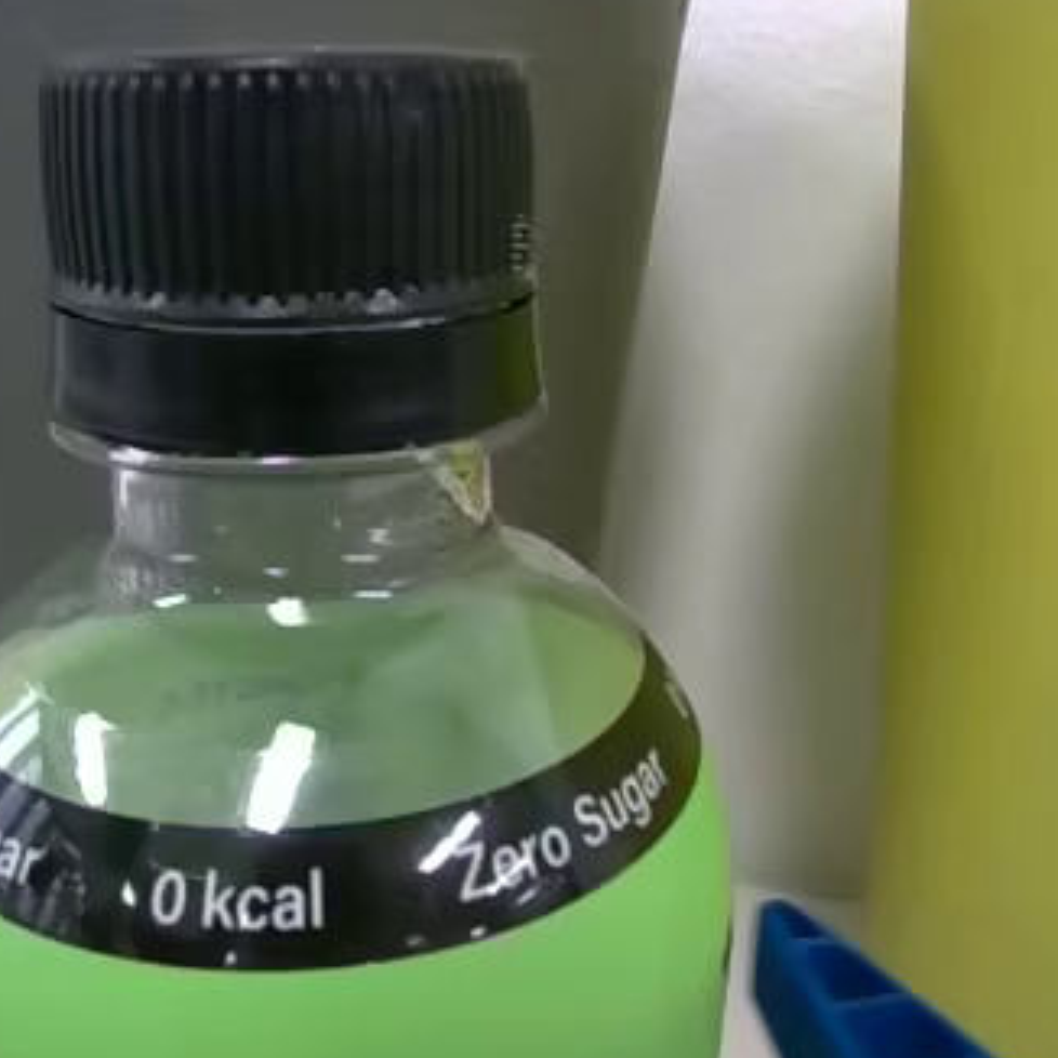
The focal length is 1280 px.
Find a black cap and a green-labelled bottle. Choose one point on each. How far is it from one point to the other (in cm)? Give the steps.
Black cap: pixel (296, 248), depth ~ 7.2 cm
Green-labelled bottle: pixel (309, 1001), depth ~ 6.9 cm
Gap in the image plane ~ 4.2 cm
Depth gap = 7.2 - 6.9 = 0.3 cm
Distance = sqrt(gap in the image plane**2 + depth gap**2) = sqrt(4.2**2 + 0.3**2) = 4.2 cm
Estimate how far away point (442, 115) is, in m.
0.07
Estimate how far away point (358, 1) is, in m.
0.13
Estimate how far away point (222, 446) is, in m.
0.08
